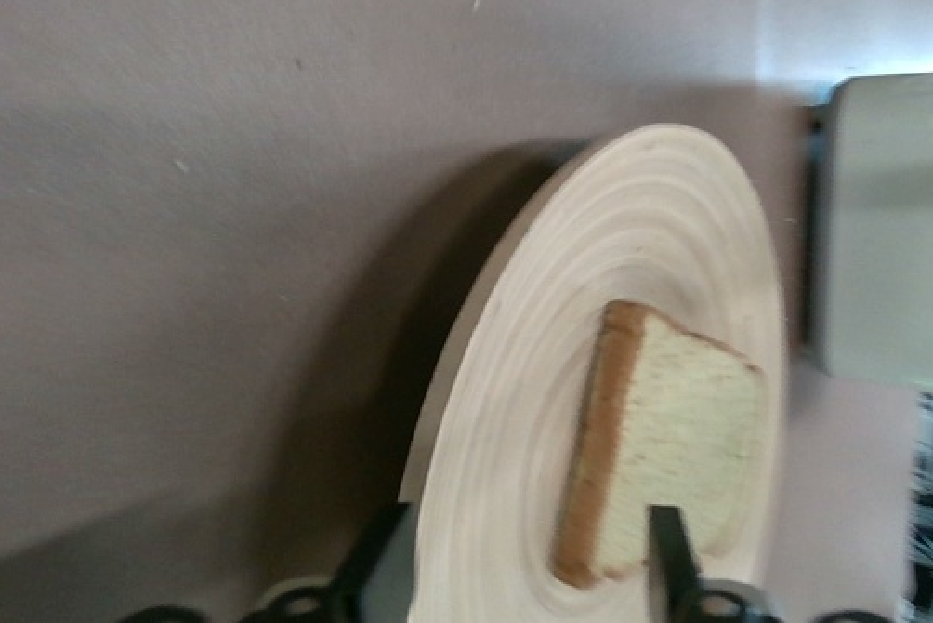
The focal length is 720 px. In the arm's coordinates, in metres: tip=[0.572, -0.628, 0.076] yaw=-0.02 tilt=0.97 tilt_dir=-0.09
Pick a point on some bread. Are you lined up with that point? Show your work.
Bread: at (670, 436)
Spot straight below the gripper: (316, 492)
Error right in the image ≈ 0.158 m
Error up in the image ≈ -0.024 m, after correcting for the viewing angle (in raw pixels, the point is above the landing spot)
Image right, in the arm's axes = (cos(yaw), sin(yaw)) = (cos(-0.02), sin(-0.02)) = (1.000, -0.020)
Image up, in the arm's axes = (-sin(yaw), cos(yaw)) = (0.020, 1.000)
Move = error right · image right + error up · image up = 0.158 · (1.000, -0.020) + (-0.024) · (0.020, 1.000) = (0.158, -0.027) m
New position = tip + move = (0.572, -0.628) + (0.158, -0.027) = (0.730, -0.655) m
Distance to move = √(0.158² + (-0.027)²) = 0.160 m
Lined up (within 0.02 m)? 0.160 ≥ 0.02, so no
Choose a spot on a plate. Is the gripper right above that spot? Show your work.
Plate: at (653, 218)
Spot straight below the gripper: (316, 492)
Error right in the image ≈ 0.148 m
Error up in the image ≈ 0.073 m
Image right, in the arm's axes = (cos(yaw), sin(yaw)) = (cos(-0.02), sin(-0.02)) = (1.000, -0.020)
Image up, in the arm's axes = (-sin(yaw), cos(yaw)) = (0.020, 1.000)
Move = error right · image right + error up · image up = 0.148 · (1.000, -0.020) + 0.073 · (0.020, 1.000) = (0.149, 0.070) m
New position = tip + move = (0.572, -0.628) + (0.149, 0.070) = (0.721, -0.558) m
Distance to move = √(0.149² + 0.070²) = 0.165 m
Lined up (within 0.02 m)? 0.165 ≥ 0.02, so no
